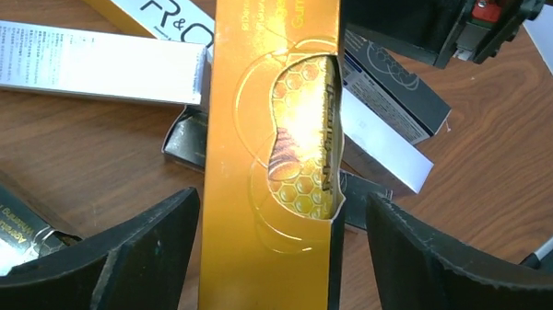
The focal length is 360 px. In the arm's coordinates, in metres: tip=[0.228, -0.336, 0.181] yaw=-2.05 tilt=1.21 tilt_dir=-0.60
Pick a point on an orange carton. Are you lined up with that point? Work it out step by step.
Orange carton: at (269, 290)
Where the gripper would land, going straight down: (281, 201)
Offset right in the image ≈ -0.011 m
Offset up in the image ≈ -0.033 m
Image right, in the arm's axes = (cos(yaw), sin(yaw)) = (cos(-2.05), sin(-2.05)) = (-0.461, -0.887)
Image up, in the arm's axes = (-sin(yaw), cos(yaw)) = (0.887, -0.461)
Move = offset right × image right + offset up × image up = -0.011 × (-0.461, -0.887) + (-0.033) × (0.887, -0.461) = (-0.024, 0.025) m
Goal = tip + move = (0.228, -0.336) + (-0.024, 0.025) = (0.204, -0.311) m
Distance to move = √((-0.024)² + 0.025²) = 0.035 m
Lined up (within 0.02 m)? 0.035 ≥ 0.02, so no
